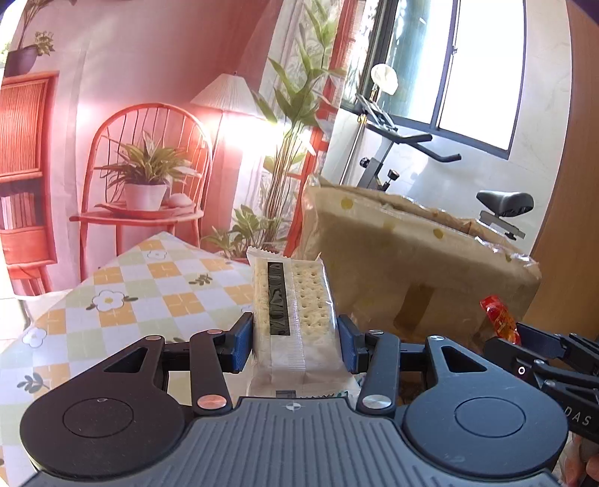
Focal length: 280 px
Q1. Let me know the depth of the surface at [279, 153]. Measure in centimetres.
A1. 99.3cm from the camera.

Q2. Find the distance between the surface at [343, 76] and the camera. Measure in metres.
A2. Roughly 0.970m.

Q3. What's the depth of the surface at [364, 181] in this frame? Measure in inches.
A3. I'd say 50.7in.

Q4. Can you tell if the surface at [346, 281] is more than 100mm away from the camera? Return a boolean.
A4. true

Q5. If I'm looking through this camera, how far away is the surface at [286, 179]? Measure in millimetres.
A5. Around 1070mm.

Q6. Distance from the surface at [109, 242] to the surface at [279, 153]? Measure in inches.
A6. Roughly 26.5in.

